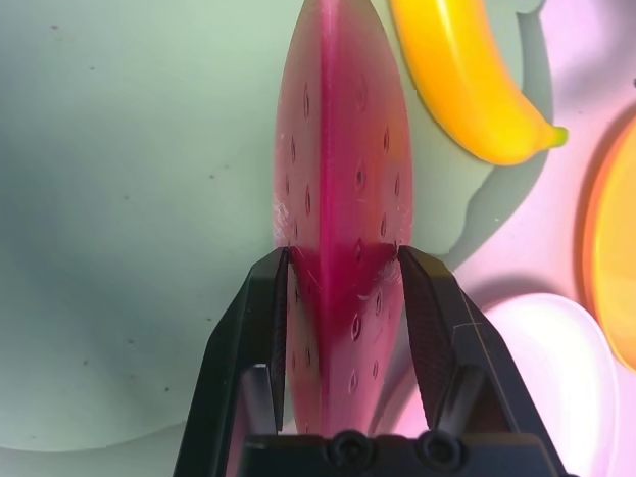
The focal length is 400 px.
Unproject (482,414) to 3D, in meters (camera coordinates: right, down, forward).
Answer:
(0.031, 0.033, 0.076)

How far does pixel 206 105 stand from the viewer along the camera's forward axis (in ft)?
0.474

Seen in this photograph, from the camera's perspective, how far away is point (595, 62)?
24.8cm

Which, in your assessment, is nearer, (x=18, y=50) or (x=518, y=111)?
(x=18, y=50)

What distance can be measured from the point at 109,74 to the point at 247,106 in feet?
0.154

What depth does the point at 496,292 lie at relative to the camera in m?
0.222

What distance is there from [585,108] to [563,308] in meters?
0.127

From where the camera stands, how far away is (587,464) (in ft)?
0.847

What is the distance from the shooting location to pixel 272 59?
15.3cm

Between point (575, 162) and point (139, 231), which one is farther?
point (575, 162)

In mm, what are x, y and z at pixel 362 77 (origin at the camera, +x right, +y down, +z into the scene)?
(11, -39, 96)

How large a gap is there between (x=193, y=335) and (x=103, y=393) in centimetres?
3.5

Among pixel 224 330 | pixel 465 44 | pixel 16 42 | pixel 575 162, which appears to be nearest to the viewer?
pixel 224 330

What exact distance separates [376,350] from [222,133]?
0.094m

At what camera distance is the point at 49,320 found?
129 mm

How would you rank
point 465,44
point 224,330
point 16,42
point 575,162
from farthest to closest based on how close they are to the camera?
1. point 575,162
2. point 465,44
3. point 16,42
4. point 224,330

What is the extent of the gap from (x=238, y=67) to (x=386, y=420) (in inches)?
6.50

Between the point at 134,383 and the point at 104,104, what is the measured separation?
9.7 cm

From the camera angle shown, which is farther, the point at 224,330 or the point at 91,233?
the point at 91,233

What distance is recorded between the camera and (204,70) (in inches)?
5.61

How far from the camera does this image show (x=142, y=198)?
139 millimetres

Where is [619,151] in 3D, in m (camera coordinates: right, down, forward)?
(0.186, -0.054, 0.247)

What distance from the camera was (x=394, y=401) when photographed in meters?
0.190
